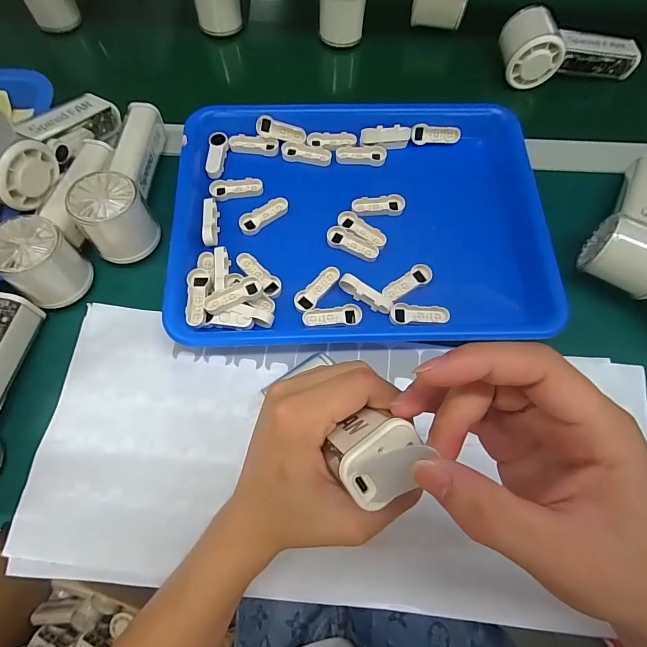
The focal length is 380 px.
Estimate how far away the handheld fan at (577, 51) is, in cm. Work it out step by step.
Endpoints: (501, 56), (636, 42)
Actual span ~ 15.2 cm
Span in the image = sqrt((636 - 501)**2 + (56 - 42)**2) = 136 px
Distance = focal length * actual span / span in the image = 380 * 15.2 / 136 = 42.5 cm
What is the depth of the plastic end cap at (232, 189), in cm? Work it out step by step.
Endpoints: (209, 191), (263, 187)
Actual span ~ 5.3 cm
Span in the image = sqrt((263 - 209)**2 + (191 - 187)**2) = 54 px
Distance = focal length * actual span / span in the image = 380 * 5.3 / 54 = 37.3 cm
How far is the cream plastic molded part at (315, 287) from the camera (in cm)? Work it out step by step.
Endpoints: (296, 308), (339, 270)
Actual span ~ 5.1 cm
Span in the image = sqrt((339 - 296)**2 + (308 - 270)**2) = 57 px
Distance = focal length * actual span / span in the image = 380 * 5.1 / 57 = 34.0 cm
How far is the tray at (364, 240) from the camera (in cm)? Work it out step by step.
Endpoints: (171, 230), (547, 222)
Actual span ~ 35.4 cm
Span in the image = sqrt((547 - 171)**2 + (230 - 222)**2) = 376 px
Distance = focal length * actual span / span in the image = 380 * 35.4 / 376 = 35.8 cm
